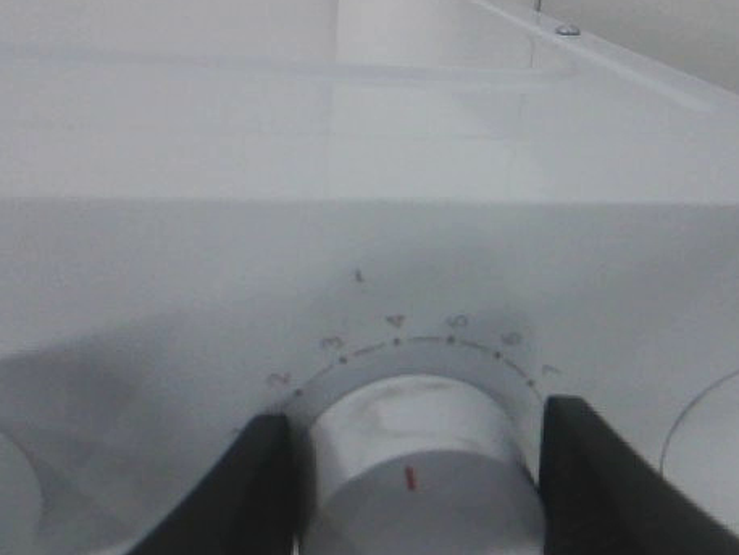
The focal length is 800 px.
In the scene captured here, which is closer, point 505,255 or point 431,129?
point 505,255

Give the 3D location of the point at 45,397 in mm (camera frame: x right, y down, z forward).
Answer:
(-45, 17, 115)

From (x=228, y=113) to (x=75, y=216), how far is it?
42 millimetres

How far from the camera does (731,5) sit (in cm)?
22.4

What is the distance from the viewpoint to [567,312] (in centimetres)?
12.3

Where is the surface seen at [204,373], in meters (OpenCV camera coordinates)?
(-0.024, 0.014, 0.117)

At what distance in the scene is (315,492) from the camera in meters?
0.113

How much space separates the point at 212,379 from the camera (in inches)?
4.64

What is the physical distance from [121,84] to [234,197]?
5.9 cm

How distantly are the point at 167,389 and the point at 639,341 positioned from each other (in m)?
0.073

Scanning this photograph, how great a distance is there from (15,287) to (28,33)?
0.106 m

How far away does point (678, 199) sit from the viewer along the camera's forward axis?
0.120m

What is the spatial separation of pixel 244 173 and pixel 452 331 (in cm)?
3.8

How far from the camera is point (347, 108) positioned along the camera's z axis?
0.493 ft

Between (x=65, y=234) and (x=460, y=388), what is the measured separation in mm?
59

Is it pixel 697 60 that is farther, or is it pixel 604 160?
pixel 697 60

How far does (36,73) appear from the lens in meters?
0.158

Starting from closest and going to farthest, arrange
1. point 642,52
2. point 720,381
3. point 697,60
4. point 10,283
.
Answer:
point 10,283, point 720,381, point 697,60, point 642,52

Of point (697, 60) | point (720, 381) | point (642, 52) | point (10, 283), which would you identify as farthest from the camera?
point (642, 52)

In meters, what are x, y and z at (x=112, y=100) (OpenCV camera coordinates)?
(-0.045, -0.031, 0.143)

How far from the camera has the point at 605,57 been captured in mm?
242

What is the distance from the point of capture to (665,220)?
0.392 ft

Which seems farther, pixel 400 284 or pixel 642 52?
pixel 642 52
